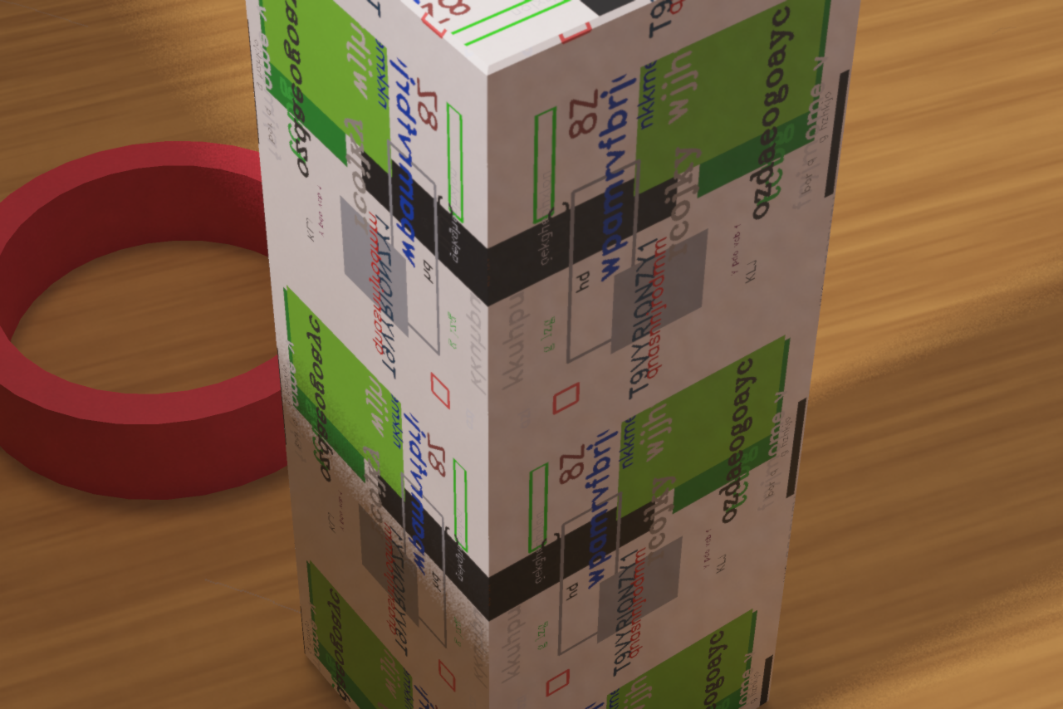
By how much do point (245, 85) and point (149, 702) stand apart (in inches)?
7.90

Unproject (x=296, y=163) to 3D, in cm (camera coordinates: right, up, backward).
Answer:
(-3.8, 3.1, -39.0)

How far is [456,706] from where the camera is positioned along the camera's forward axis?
43.5 cm

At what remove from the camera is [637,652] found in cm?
44.3

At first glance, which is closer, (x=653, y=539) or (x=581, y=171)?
(x=581, y=171)

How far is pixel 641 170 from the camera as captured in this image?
0.357 m

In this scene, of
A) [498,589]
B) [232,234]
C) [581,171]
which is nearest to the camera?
[581,171]

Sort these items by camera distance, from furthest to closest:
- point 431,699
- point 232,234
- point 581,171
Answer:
point 232,234
point 431,699
point 581,171

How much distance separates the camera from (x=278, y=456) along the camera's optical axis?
53.0cm

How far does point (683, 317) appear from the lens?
1.268 ft

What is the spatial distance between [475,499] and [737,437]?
5.6 cm

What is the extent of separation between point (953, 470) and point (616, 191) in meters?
0.203

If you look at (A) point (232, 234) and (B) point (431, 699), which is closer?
(B) point (431, 699)

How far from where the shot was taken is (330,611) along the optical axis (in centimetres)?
47.1

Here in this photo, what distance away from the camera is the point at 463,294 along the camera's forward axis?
358mm

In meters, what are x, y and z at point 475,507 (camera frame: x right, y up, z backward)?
(-0.009, -0.025, -0.389)

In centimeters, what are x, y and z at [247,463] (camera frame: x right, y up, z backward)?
(-6.2, -2.4, -52.6)

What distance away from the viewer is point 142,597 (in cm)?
50.7

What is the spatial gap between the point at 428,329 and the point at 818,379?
0.199 metres

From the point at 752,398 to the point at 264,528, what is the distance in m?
0.147

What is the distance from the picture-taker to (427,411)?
1.275ft

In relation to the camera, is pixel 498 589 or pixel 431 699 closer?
pixel 498 589

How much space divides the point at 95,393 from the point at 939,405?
190 millimetres
